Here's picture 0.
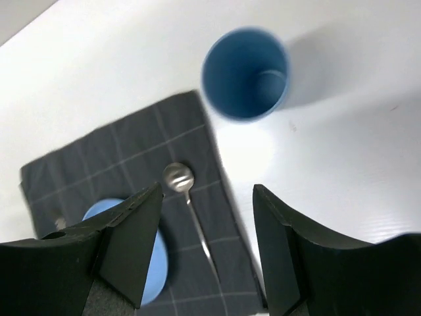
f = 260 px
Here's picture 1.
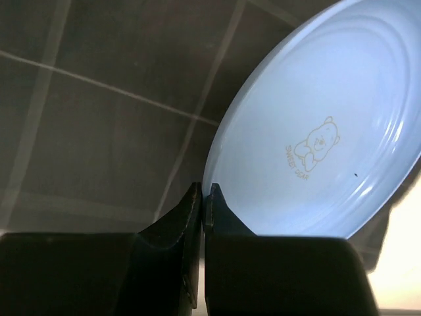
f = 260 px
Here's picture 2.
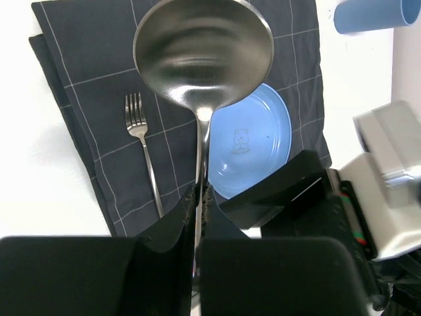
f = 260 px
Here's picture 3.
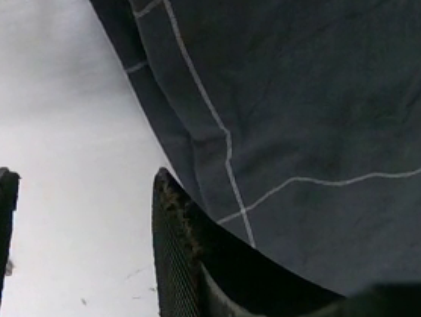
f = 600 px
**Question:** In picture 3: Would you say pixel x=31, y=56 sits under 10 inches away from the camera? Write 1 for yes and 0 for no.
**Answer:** 1

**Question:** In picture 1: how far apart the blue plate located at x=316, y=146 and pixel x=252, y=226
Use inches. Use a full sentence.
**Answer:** Between the blue plate located at x=316, y=146 and pixel x=252, y=226, the distance is 2.8 inches.

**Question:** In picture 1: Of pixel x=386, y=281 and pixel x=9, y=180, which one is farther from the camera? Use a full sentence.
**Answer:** For pixel x=9, y=180 versus pixel x=386, y=281, the deeper object is pixel x=386, y=281.

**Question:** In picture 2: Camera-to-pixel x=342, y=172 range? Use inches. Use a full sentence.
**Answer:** The photo places pixel x=342, y=172 at a depth of 6.9 inches.

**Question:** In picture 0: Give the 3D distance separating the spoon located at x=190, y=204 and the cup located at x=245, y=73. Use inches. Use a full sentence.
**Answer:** A string stretched from the spoon located at x=190, y=204 to the cup located at x=245, y=73 would measure 8.6 inches.

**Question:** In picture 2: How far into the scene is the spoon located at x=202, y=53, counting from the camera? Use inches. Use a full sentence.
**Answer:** The spoon located at x=202, y=53 appears at a camera distance of 4.1 inches.

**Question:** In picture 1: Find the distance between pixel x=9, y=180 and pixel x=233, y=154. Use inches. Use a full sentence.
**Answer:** Taking depth into account, pixel x=9, y=180 and pixel x=233, y=154 are 5.4 inches apart.

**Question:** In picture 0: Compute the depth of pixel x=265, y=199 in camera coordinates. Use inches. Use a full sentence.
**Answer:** The camera sees pixel x=265, y=199 at a depth of 4.6 inches.

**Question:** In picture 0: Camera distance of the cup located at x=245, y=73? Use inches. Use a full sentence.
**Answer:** The camera sees the cup located at x=245, y=73 at a depth of 12.7 inches.

